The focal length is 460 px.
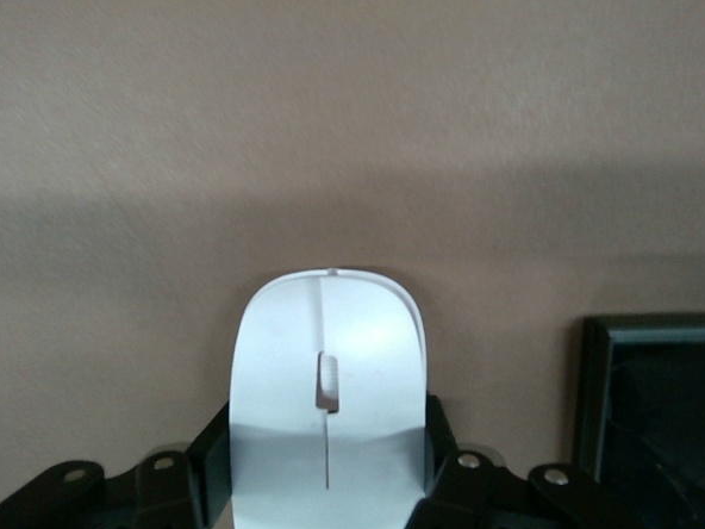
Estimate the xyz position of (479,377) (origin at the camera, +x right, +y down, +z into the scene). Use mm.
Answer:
(41, 37, 150)

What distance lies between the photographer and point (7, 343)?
15.1cm

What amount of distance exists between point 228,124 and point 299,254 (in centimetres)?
4.4

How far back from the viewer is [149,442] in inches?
6.16

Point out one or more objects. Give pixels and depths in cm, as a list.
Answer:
- mouse (330, 387): 14.3 cm

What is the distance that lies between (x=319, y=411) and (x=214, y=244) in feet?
0.20

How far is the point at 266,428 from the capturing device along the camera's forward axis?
143mm

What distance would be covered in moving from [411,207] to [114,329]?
102 millimetres

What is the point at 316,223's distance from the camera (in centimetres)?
14.2

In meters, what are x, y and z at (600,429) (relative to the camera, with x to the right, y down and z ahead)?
(0.079, 0.052, 0.144)

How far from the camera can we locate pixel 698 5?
0.424ft

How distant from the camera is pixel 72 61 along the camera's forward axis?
135 mm

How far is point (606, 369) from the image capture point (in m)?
0.14

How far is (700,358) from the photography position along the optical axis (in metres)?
0.14

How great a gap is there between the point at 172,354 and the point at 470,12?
13.9 centimetres
